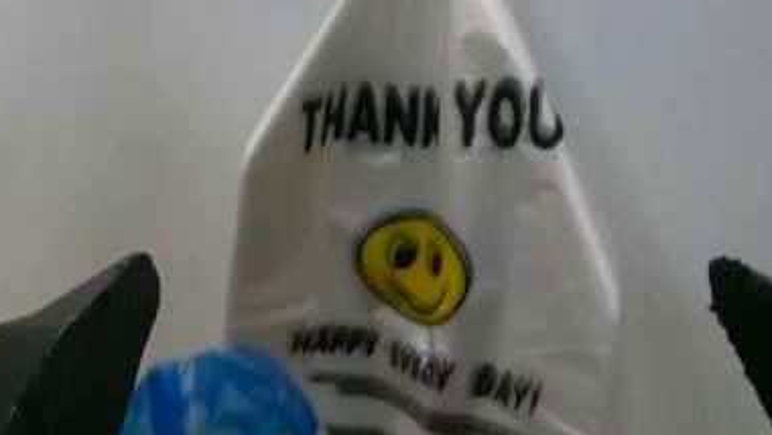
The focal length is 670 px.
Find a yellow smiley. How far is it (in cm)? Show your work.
Location: (415, 265)
Endpoints: (375, 225), (457, 307)
Apparent size = sqrt((457 - 375)^2 + (307 - 225)^2) = 116 px
Physical size ≈ 8.6 cm
Distance from the camera = focal length * physical size / apparent size = 670 * 8.6 / 116 = 49.7 cm
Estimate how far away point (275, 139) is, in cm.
45.8
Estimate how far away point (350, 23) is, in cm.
47.7
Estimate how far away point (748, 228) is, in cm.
42.4
